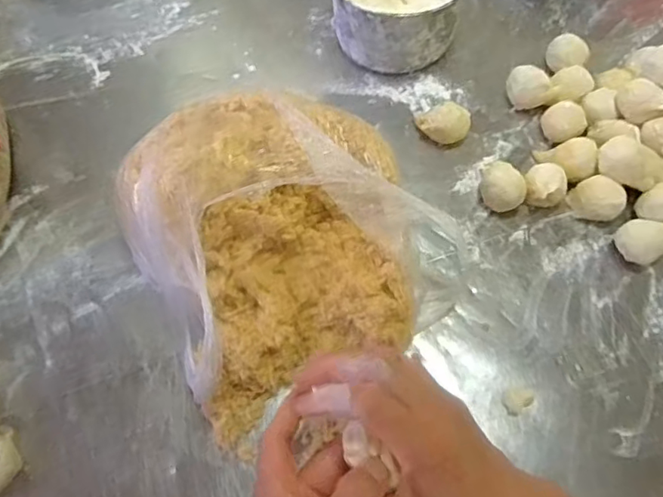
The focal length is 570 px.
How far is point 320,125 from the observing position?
48.5 centimetres

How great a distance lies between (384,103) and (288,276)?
241mm

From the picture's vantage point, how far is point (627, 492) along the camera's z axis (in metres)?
0.443

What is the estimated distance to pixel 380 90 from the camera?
622 millimetres

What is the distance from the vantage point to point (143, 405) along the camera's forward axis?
478 millimetres

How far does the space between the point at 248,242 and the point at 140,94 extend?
0.855 ft

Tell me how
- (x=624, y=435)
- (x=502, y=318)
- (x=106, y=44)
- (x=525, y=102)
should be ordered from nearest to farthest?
(x=624, y=435)
(x=502, y=318)
(x=525, y=102)
(x=106, y=44)

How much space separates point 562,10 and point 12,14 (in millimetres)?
651

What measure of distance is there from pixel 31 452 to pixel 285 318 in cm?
23.0

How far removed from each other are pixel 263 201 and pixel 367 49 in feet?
0.794

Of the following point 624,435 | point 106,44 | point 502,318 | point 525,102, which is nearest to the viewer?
point 624,435

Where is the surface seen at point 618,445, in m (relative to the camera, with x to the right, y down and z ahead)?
(0.229, 0.157, 0.457)

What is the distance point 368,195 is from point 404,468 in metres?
0.216

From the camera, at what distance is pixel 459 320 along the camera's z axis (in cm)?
51.0

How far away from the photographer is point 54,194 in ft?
1.870

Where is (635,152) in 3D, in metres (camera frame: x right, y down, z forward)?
(0.280, -0.089, 0.526)

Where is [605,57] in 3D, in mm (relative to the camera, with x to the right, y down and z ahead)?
(307, -214, 640)

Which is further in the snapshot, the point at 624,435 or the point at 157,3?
the point at 157,3

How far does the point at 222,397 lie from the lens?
1.533 ft

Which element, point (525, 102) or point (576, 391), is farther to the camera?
point (525, 102)

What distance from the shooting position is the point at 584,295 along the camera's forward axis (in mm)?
519

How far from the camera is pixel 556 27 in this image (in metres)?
0.659

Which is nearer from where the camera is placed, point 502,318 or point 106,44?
point 502,318
